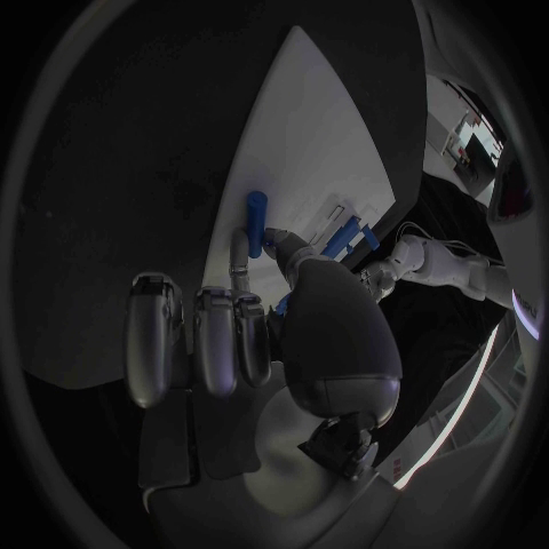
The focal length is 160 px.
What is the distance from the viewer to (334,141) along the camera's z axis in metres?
0.098

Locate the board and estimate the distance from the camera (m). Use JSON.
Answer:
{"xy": [310, 127], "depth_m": 0.082}

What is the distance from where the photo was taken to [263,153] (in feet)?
0.276

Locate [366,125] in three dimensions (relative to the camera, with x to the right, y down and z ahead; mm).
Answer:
(85, -106, 97)

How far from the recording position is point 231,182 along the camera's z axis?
8.9 centimetres

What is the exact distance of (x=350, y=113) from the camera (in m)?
0.083

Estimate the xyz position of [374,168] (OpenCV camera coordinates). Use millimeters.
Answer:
(131, -106, 150)

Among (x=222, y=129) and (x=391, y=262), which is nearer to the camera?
(x=222, y=129)

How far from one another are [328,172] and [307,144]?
1.62 inches

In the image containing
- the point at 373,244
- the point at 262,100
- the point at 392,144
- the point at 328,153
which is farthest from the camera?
the point at 373,244

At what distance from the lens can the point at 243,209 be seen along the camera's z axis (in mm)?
111

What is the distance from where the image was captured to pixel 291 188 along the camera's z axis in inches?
4.63

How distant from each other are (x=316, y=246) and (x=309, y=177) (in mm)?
93

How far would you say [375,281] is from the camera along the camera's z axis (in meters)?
0.372

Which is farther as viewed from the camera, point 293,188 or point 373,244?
point 373,244

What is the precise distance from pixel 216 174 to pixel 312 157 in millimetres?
71

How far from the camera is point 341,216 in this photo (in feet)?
0.551

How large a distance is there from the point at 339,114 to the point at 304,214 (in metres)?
0.086
